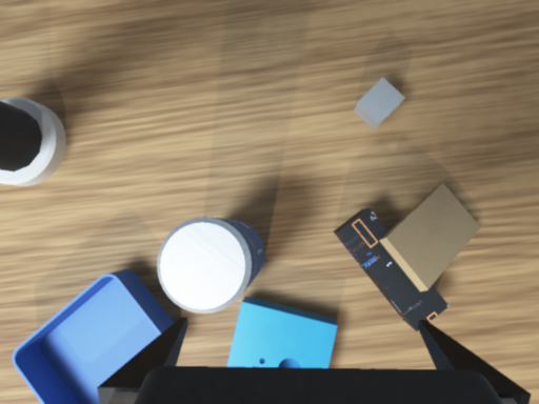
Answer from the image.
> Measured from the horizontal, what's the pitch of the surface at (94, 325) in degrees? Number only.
0
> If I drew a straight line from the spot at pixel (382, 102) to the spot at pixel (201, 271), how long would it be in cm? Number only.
22.5
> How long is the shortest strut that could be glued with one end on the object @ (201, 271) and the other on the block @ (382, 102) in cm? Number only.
15.4
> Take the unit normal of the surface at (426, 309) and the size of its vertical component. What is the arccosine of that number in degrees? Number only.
0
